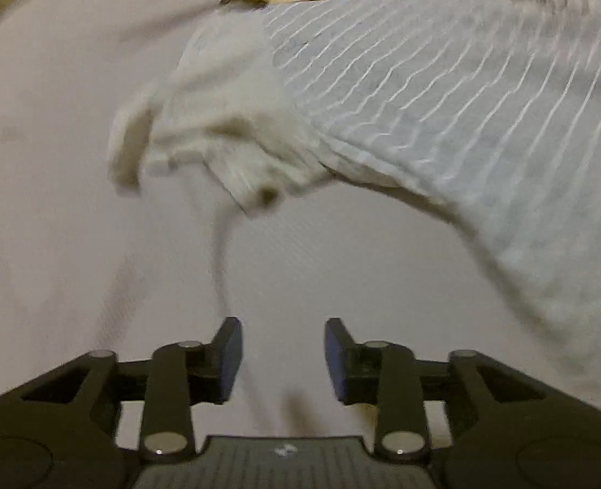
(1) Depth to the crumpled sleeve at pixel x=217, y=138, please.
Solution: 31.0 centimeters
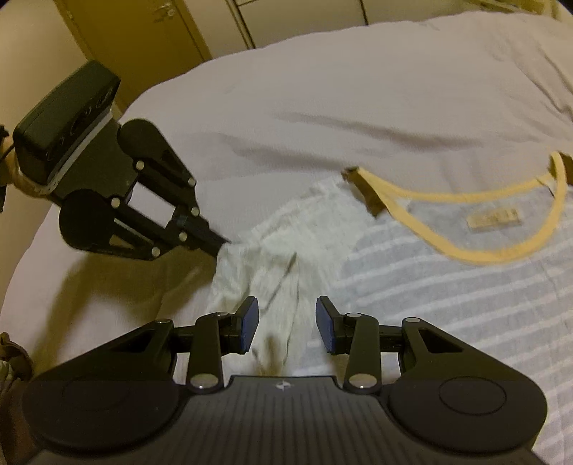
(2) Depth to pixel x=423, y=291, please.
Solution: 15.3 centimeters
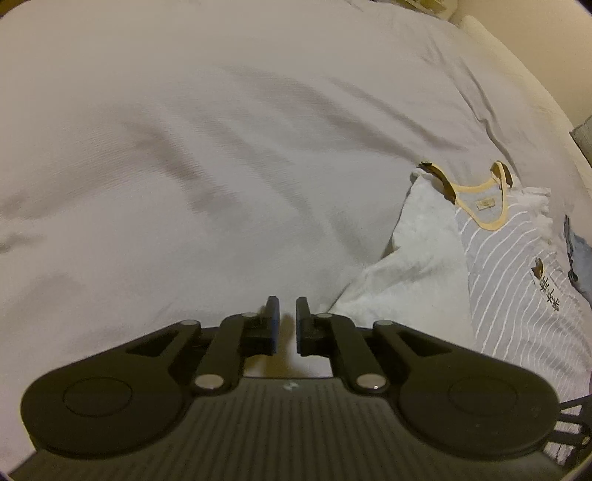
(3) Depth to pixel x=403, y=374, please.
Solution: 6.6 centimeters
